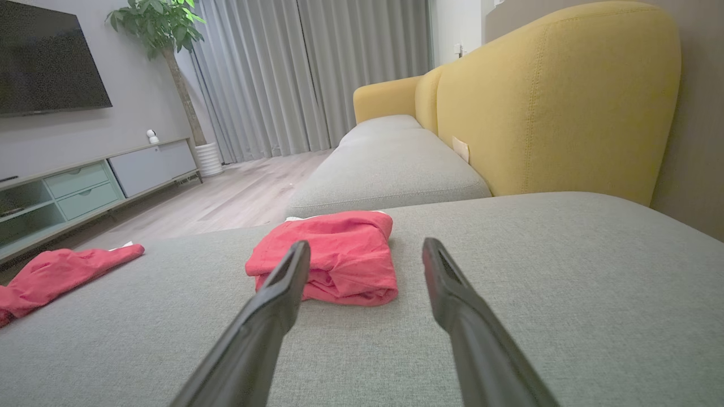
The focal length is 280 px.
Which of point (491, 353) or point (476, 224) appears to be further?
point (476, 224)

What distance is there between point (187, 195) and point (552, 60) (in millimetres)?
2974

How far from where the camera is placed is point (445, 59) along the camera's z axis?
264.5 centimetres

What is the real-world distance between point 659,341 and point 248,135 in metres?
4.435

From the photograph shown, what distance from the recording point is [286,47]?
346.2 cm

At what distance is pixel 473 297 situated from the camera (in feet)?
0.258

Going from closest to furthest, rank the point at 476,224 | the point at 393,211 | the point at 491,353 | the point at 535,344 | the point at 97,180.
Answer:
the point at 491,353 < the point at 535,344 < the point at 476,224 < the point at 393,211 < the point at 97,180

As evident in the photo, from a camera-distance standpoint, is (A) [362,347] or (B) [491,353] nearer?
(B) [491,353]

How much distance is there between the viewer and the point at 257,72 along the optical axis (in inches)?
142.11

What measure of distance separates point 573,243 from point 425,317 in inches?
8.38

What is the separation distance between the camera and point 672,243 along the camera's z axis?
0.301 m

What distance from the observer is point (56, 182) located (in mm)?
1696

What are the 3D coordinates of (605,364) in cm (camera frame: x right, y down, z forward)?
(17.3, 9.9, 19.1)

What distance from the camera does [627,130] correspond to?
1.726ft

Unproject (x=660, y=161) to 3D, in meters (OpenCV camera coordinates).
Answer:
(0.617, -0.133, 0.548)

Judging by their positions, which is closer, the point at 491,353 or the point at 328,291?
the point at 491,353

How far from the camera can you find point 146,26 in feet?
8.698

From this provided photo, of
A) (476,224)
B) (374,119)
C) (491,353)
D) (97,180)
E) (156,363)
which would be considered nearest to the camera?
(491,353)

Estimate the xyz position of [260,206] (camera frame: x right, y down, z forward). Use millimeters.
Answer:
(-715, -141, 1951)

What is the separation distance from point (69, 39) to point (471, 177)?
3.235 meters

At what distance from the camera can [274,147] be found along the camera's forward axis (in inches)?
158.39

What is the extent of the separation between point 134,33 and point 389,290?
12.949 feet

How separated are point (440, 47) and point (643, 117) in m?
2.815
